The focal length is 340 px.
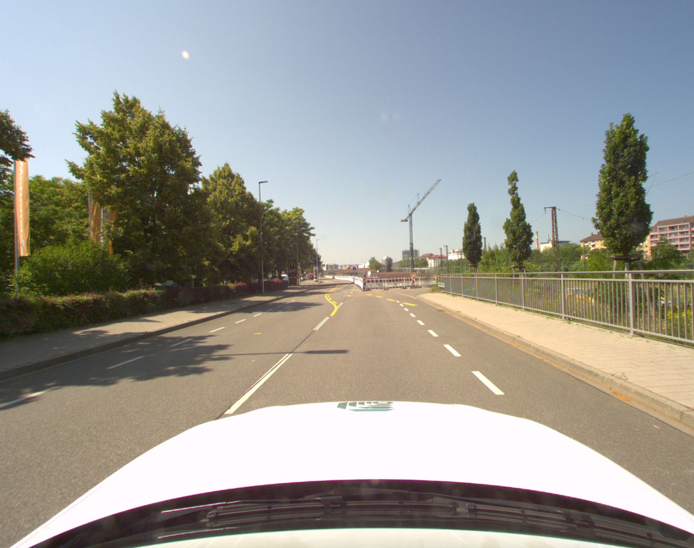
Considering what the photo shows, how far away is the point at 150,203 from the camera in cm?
1829

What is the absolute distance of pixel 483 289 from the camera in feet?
51.5

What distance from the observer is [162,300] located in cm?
1591

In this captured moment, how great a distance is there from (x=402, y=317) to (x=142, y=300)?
35.1ft

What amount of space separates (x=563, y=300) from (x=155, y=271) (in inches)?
690

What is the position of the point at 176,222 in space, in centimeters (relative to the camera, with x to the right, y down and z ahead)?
(-876, -262, 1808)

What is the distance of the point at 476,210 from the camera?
23.5 m

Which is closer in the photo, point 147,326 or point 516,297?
point 147,326

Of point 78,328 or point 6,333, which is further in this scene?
point 78,328

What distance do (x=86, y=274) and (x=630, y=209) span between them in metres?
18.7

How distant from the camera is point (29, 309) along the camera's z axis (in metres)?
9.72

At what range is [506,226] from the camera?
16.6 meters

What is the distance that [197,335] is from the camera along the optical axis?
989cm

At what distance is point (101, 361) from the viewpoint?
7205 millimetres

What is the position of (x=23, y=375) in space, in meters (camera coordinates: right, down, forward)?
(-5.79, 1.79, 6.42)

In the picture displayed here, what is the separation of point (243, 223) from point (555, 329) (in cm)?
3028

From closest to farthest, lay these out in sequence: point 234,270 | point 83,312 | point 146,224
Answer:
point 83,312
point 146,224
point 234,270

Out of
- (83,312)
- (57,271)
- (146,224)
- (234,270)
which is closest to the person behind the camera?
(83,312)

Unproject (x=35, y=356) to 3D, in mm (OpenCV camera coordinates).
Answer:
(-6272, 1644, 7197)

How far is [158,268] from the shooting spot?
17.4m

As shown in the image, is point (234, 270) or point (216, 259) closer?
point (216, 259)

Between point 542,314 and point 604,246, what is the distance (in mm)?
2642

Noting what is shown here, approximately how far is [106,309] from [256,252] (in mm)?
17286
